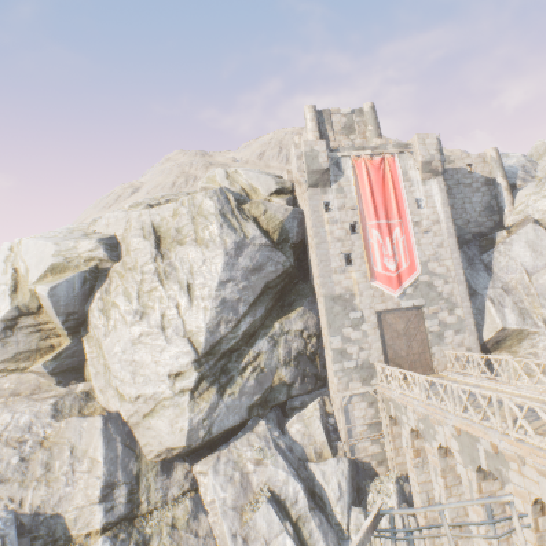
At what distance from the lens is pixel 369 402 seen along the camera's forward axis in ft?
82.6

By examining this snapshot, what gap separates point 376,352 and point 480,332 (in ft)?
23.3

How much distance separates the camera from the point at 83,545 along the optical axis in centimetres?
2118

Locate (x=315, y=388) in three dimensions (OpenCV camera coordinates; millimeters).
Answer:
(2658, 6588, 26798)

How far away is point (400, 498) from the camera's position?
22.8 metres

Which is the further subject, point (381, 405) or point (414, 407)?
point (381, 405)

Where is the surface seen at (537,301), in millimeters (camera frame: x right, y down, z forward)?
(16388, 1775, 25985)

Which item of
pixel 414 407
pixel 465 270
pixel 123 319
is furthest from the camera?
pixel 465 270

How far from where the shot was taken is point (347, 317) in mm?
25586

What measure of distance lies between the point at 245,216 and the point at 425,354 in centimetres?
1362

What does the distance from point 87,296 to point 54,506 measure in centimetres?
1054

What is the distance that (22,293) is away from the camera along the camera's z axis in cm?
2907

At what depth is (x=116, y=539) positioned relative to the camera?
70.2 feet

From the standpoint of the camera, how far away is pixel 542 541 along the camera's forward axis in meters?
12.6

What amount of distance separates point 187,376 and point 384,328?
36.5ft

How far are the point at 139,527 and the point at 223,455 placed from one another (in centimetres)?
438

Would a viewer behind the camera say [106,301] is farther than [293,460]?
Yes

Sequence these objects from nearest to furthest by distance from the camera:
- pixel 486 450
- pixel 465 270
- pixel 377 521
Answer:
pixel 377 521 → pixel 486 450 → pixel 465 270

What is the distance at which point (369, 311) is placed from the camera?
84.4 ft

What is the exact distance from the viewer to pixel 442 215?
2676 centimetres

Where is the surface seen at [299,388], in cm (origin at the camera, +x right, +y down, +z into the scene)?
(165, 640, 2616)

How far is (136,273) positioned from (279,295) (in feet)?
27.7

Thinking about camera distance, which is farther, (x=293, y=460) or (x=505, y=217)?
(x=505, y=217)
